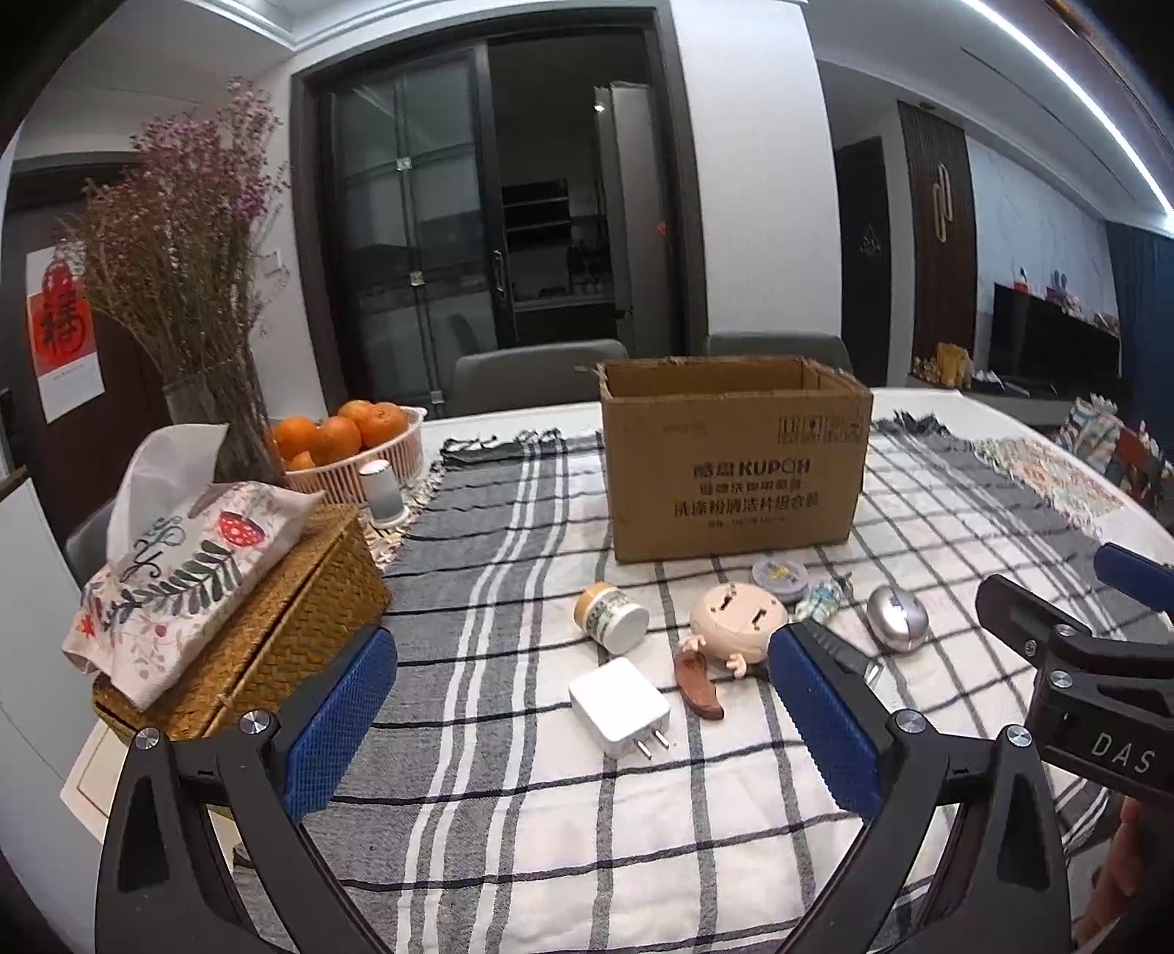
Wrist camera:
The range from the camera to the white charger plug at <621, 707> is 24.3 cm.
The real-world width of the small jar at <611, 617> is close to 3.8 cm.
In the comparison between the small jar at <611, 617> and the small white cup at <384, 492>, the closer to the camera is the small jar.
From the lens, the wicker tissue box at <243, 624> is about 21.8 cm away.
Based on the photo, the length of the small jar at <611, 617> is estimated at 5.5 cm.
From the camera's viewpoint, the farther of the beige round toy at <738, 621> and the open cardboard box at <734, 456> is the open cardboard box.
